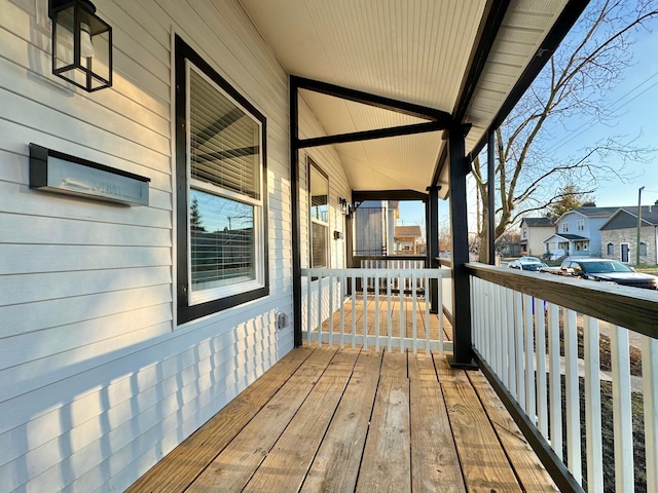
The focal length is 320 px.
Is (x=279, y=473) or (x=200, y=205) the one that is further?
(x=200, y=205)

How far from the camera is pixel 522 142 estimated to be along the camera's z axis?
2422 mm

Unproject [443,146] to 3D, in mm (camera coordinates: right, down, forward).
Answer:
(1489, -1302, 4133)

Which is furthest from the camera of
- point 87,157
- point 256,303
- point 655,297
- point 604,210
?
point 256,303

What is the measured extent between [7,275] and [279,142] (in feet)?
8.66

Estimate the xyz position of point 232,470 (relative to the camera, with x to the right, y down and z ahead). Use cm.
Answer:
(-49, 115, 162)

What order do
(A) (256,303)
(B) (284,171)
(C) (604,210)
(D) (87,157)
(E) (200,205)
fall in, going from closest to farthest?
(C) (604,210), (D) (87,157), (E) (200,205), (A) (256,303), (B) (284,171)

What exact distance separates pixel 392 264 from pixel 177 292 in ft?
21.9

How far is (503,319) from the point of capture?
2.22 m

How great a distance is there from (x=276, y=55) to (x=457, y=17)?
1.94m

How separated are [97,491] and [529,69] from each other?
10.4 ft

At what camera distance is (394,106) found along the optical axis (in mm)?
3270

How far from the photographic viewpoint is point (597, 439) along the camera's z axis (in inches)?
47.1

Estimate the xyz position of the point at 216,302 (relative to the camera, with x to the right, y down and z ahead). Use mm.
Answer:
(-787, 392, 2223)

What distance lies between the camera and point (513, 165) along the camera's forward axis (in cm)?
262

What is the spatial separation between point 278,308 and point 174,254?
155 cm

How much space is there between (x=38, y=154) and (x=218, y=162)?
1273mm

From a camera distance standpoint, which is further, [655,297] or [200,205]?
[200,205]

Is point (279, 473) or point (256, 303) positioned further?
point (256, 303)

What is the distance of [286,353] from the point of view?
338 centimetres

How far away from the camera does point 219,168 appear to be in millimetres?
2404

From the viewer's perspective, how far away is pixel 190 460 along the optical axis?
1720 millimetres

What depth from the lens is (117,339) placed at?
4.94 ft
